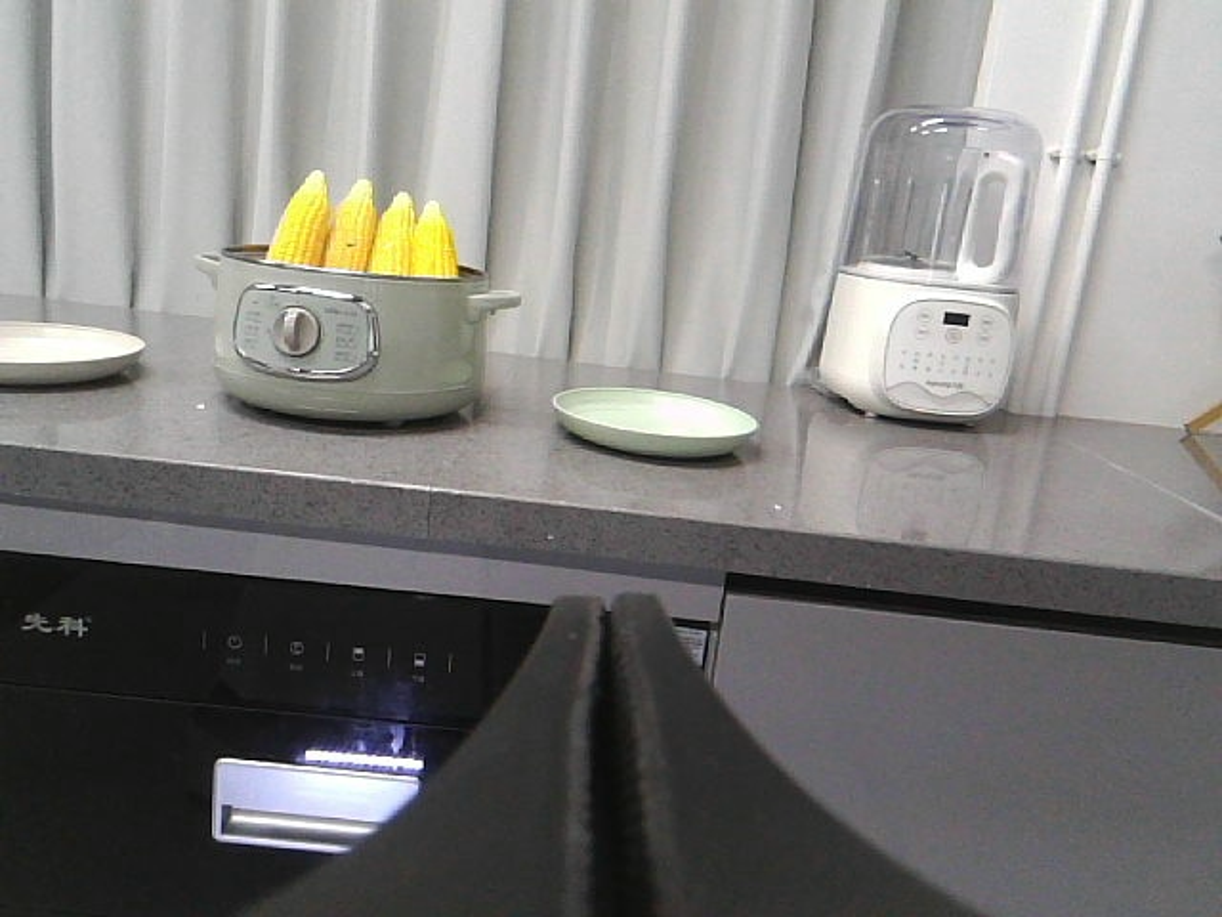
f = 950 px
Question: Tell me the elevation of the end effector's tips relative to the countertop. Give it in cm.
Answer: 16.8

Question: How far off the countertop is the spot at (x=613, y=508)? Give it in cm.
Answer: 0.0

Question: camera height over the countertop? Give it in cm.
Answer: 22.6

